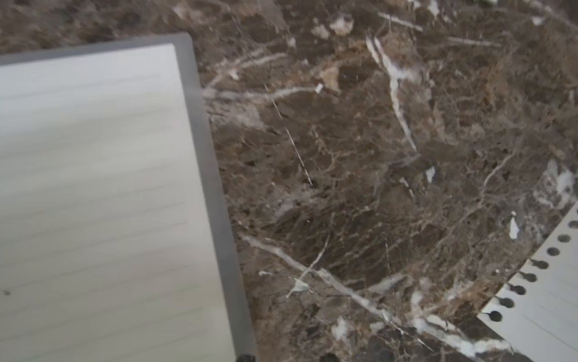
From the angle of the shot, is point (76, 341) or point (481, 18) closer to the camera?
point (76, 341)

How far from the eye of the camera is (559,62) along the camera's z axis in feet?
0.686

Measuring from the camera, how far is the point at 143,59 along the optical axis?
152 mm

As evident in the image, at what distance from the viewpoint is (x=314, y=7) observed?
187 mm

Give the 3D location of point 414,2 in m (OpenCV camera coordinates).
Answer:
(0.081, -0.107, 0.202)

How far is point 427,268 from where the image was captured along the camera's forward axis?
0.151m

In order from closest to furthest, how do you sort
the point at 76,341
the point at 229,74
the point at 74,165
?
the point at 76,341, the point at 74,165, the point at 229,74

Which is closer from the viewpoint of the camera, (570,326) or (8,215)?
(8,215)

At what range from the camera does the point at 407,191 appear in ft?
0.531

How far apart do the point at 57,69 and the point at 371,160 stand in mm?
163

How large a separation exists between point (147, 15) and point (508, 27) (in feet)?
0.752

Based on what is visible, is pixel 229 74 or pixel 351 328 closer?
pixel 351 328

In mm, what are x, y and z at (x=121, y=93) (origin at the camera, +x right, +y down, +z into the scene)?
(-81, -39, 147)

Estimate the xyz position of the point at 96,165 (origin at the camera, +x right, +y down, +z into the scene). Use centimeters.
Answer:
(-8.9, -0.6, 13.7)

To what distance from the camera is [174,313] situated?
12.5 cm

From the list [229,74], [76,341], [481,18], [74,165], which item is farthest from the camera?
[481,18]

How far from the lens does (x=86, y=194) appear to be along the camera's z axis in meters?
0.134

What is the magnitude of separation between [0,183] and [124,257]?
63 mm

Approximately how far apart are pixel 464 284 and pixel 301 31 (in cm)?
15.7

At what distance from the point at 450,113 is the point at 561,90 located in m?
0.087

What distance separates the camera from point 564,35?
0.217 meters

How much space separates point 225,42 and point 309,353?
0.511 feet

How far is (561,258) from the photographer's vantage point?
0.165 meters
